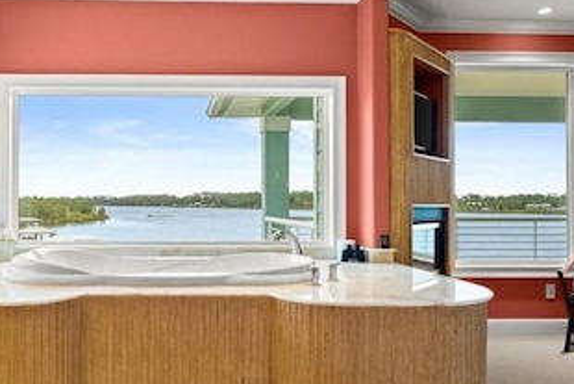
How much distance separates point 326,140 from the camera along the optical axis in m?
4.25

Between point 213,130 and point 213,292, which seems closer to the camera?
point 213,292

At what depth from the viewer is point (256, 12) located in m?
4.08

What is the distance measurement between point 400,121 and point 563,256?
2.35 m

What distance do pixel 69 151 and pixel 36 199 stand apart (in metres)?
0.42

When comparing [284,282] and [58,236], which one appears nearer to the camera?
[284,282]

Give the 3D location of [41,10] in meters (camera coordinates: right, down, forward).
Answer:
(-1.65, -1.23, 3.76)

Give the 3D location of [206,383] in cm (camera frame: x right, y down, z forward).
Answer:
(-36, 84, 258)

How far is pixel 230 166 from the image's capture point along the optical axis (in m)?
4.45

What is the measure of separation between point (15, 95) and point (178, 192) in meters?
1.35

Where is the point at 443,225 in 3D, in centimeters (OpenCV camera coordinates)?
(109, 24, 458)

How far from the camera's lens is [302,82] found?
4151 millimetres

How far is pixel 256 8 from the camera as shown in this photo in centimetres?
408

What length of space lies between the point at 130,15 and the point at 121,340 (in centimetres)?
232

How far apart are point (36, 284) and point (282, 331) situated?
3.80 ft

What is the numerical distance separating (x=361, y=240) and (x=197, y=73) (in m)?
1.59

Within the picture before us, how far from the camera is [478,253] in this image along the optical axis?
5.35m

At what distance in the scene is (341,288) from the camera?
287cm

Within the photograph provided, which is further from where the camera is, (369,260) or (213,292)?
(369,260)

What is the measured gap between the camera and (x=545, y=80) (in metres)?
5.63

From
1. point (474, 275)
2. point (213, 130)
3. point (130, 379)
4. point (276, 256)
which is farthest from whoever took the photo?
point (474, 275)

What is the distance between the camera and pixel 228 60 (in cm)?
406

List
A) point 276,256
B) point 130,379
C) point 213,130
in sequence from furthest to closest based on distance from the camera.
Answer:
point 213,130, point 276,256, point 130,379
